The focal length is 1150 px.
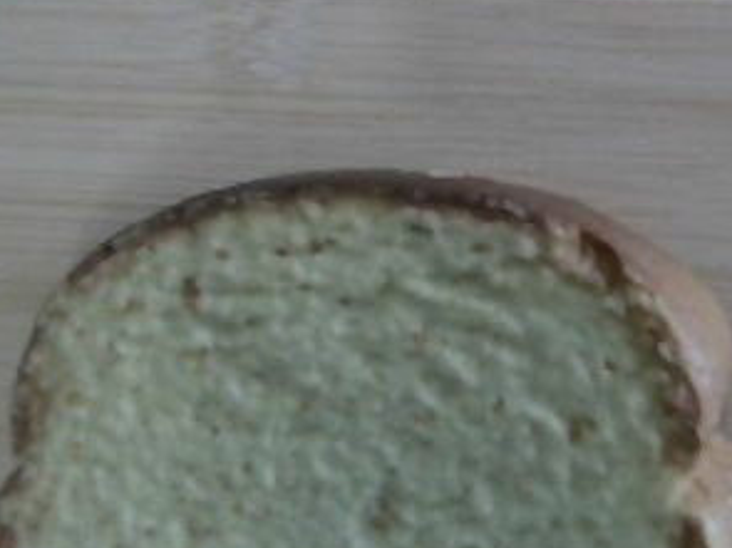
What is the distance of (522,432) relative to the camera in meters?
0.15

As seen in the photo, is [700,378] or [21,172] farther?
[21,172]

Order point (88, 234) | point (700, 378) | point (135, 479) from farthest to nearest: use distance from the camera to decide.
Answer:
point (88, 234) → point (135, 479) → point (700, 378)

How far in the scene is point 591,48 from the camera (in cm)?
17.2

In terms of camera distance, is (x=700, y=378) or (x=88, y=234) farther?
(x=88, y=234)

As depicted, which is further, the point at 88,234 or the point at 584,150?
the point at 88,234

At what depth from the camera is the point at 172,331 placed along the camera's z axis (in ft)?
0.55

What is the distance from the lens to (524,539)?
15.3 centimetres

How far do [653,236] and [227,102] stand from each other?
0.07m

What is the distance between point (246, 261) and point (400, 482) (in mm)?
37

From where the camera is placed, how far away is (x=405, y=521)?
15.9 centimetres

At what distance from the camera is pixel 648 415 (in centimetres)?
14.7

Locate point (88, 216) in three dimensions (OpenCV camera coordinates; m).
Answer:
(-0.045, -0.010, 0.196)

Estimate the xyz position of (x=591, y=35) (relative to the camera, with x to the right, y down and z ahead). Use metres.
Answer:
(0.034, -0.037, 0.172)

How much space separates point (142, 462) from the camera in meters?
0.17

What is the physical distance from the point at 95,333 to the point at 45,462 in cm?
2.0

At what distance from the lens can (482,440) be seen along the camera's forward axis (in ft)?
0.51

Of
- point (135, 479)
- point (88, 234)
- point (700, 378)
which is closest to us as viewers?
point (700, 378)

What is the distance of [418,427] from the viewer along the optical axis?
157 millimetres

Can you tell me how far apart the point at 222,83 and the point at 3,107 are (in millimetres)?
38

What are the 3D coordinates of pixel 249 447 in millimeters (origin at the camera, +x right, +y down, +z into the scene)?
(-16, 24, 165)
